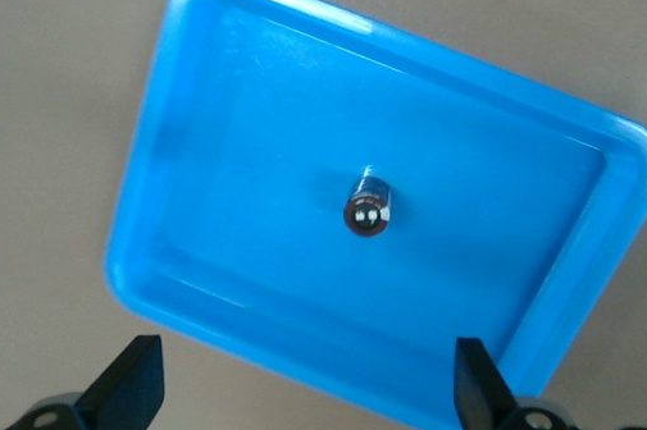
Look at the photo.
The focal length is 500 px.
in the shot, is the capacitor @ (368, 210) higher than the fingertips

yes

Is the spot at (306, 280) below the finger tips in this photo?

no

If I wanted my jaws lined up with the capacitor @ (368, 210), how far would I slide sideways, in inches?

right by 1.1

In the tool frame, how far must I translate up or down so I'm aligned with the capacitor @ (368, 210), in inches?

up by 1.1

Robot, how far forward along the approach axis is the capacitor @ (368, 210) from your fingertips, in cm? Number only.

15.6

